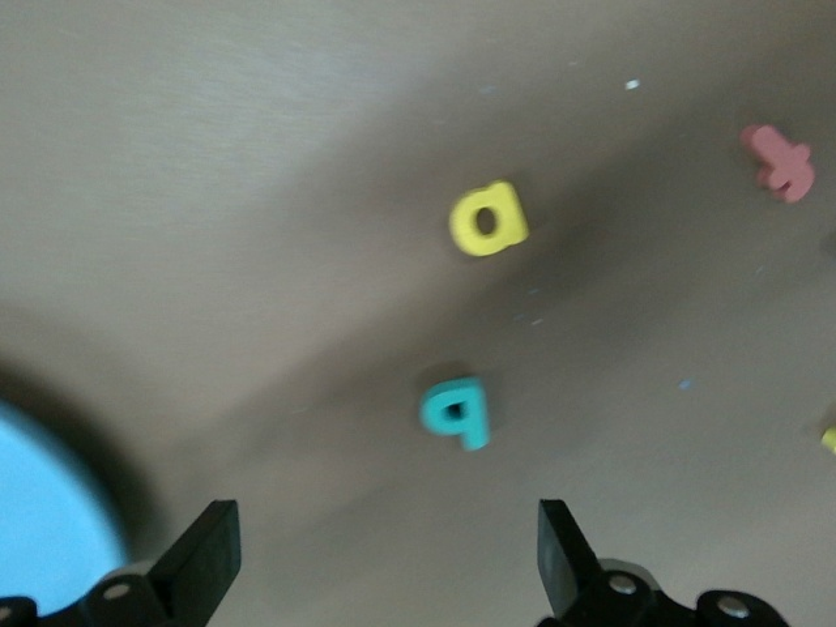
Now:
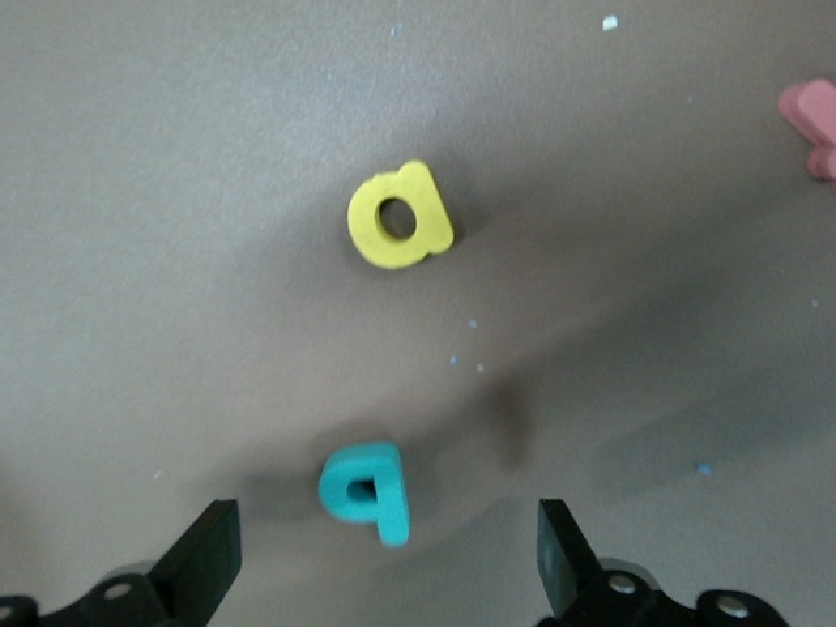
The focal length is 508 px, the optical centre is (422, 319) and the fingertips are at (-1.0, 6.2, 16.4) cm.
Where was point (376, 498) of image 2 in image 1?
[464, 417]
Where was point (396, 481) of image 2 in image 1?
[480, 405]
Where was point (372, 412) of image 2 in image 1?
[461, 353]
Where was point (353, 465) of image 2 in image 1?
[448, 396]
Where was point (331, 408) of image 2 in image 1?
[428, 350]
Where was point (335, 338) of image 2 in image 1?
[432, 305]
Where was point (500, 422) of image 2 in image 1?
[550, 359]
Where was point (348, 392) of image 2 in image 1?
[442, 340]
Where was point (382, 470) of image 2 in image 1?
[470, 399]
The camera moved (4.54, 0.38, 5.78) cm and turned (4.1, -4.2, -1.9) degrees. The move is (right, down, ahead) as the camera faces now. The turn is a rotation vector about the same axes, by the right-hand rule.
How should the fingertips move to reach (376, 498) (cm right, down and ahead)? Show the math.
Match in image 1: (464, 417)
Lens distortion: small
Without the rotation = (464, 417) rotated by (-4.1, 4.2, 1.9) degrees = (499, 458)
Disparity in x = 499 - 376 = 123 px
Pixels from centre = 499 - 422 = 77 px
Depth = (focal length * move right - pixels from centre * move ahead) / disparity = (508 * 4.54 - 77 * 5.78) / 123 = (2306.32 - 445.06) / 123 = 1861.26 / 123 = 15.1 cm
Right of the camera = (x - centre x) * depth / focal length = (376 - 422) * 15.1 / 508 = -1.4 cm
Down from the camera = (y - centre y) * depth / focal length = (498 - 319) * 15.1 / 508 = 5.3 cm
From the fingertips = (right, down, depth) - fingertips = (-1.4, 5.3, 15.1) - (-1.0, 6.2, 16.4) = (-0.4, -0.9, -1.3) cm
Would the fingertips close on that exact spot? yes
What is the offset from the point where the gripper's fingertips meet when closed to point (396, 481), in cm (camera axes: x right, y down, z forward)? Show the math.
Match in image 1: (480, 405)
Lens distortion: small
Without the rotation = (480, 405) rotated by (-4.1, 4.2, 1.9) degrees = (516, 447)
Disparity in x = 516 - 396 = 120 px
Pixels from centre = 516 - 422 = 94 px
Depth = (focal length * move right - pixels from centre * move ahead) / disparity = (508 * 4.54 - 94 * 5.78) / 120 = (2306.32 - 543.32) / 120 = 1763 / 120 = 14.7 cm
Right of the camera = (x - centre x) * depth / focal length = (396 - 422) * 14.7 / 508 = -0.8 cm
Down from the camera = (y - centre y) * depth / focal length = (481 - 319) * 14.7 / 508 = 4.7 cm
From the fingertips = (right, down, depth) - fingertips = (-0.8, 4.7, 14.7) - (-1.0, 6.2, 16.4) = (0.2, -1.5, -1.7) cm
Would the fingertips close on that exact spot? maybe
